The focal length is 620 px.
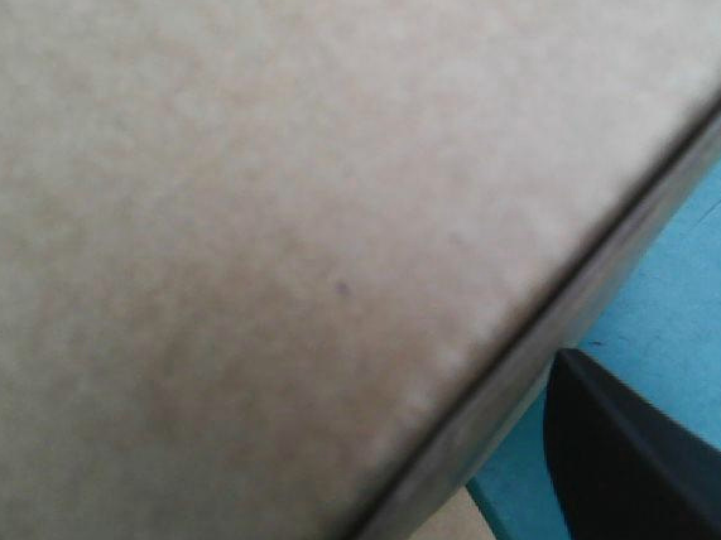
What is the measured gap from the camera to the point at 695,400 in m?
0.211

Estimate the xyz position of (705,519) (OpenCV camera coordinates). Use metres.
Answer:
(0.037, 0.026, 0.068)

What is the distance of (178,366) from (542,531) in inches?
7.91

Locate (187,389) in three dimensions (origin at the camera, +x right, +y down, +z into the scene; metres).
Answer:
(-0.015, 0.010, 0.054)

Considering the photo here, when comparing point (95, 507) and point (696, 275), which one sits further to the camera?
point (696, 275)

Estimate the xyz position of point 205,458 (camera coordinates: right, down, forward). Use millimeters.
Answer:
(-13, 15, 53)

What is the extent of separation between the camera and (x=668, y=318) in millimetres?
216

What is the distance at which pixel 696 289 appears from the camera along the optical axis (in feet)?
0.702

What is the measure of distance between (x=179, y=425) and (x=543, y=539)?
20.0 centimetres

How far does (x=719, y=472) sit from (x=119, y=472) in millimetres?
69

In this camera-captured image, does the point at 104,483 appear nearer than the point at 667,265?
Yes

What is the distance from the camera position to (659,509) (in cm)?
7.8

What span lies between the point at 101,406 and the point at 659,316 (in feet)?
0.670

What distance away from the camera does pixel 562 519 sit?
0.219 m

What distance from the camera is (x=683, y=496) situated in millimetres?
73

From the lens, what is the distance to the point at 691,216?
216 millimetres

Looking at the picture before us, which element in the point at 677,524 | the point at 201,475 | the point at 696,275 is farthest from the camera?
the point at 696,275

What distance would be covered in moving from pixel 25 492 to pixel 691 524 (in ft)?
0.221

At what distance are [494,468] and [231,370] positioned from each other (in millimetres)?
193

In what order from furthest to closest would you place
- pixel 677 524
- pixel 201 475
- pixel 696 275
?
1. pixel 696 275
2. pixel 677 524
3. pixel 201 475

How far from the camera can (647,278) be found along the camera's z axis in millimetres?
219

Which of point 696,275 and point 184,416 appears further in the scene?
point 696,275

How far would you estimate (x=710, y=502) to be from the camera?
0.072 meters
